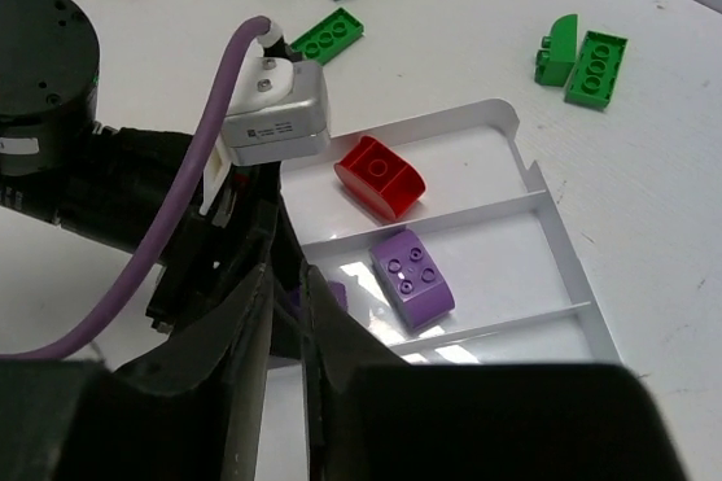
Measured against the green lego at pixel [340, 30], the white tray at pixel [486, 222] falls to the right in the image.
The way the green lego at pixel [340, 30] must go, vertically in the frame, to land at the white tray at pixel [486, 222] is down.
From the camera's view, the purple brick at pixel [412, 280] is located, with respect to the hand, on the right.
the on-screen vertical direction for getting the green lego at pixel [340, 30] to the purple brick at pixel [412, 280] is down
